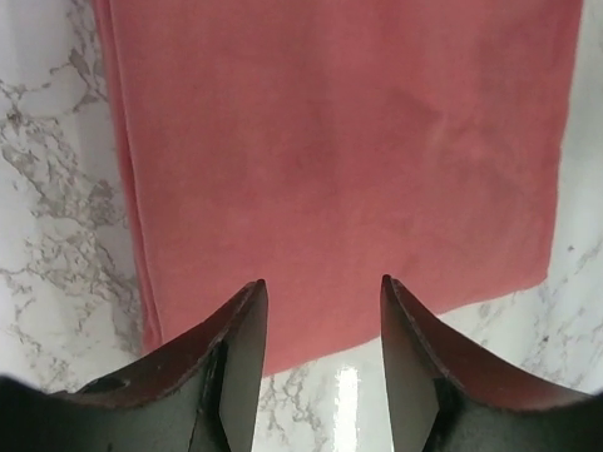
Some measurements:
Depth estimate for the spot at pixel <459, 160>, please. Approximately 25.3 centimetres.
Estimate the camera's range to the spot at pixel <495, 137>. Approximately 26.8 centimetres.
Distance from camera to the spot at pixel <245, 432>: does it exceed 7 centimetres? Yes.
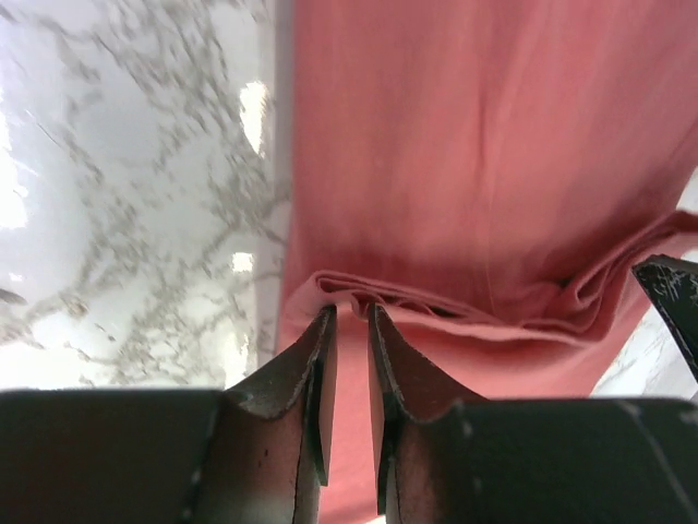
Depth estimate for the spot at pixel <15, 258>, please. Approximately 11.9 centimetres.
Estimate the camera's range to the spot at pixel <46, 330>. Approximately 13.4 centimetres.
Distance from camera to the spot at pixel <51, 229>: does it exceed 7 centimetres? Yes.
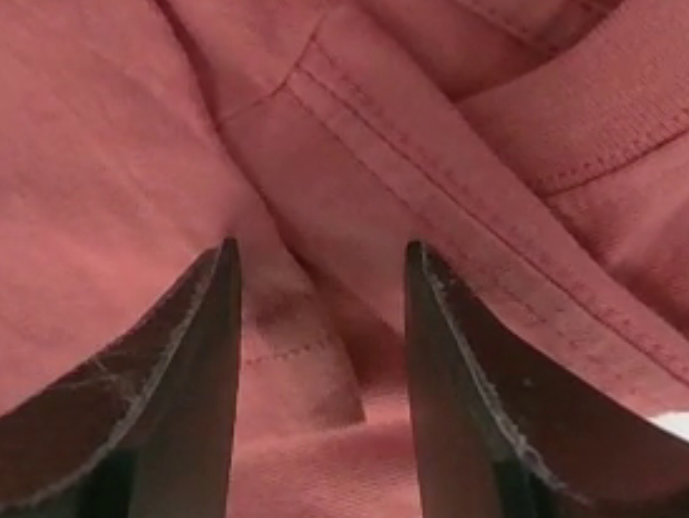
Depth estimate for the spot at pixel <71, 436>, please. Approximately 8.3 centimetres.
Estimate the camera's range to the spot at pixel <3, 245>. Approximately 16.3 centimetres.
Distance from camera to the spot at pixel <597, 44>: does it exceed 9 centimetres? Yes.
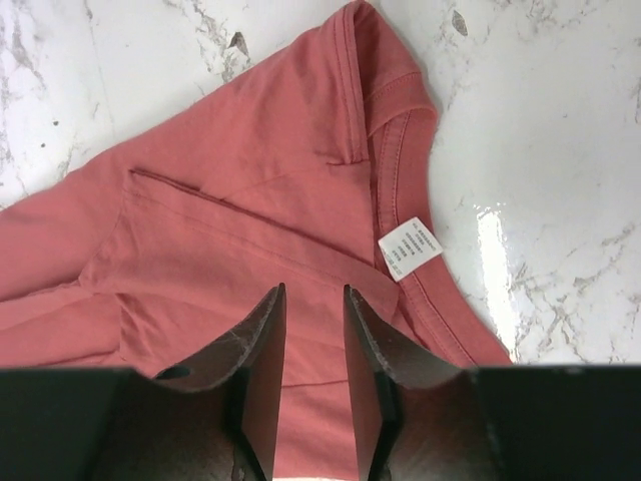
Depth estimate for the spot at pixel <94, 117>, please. Approximately 28.5 centimetres.
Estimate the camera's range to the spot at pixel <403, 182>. Approximately 22.2 centimetres.
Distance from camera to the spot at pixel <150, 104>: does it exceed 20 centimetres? Yes.
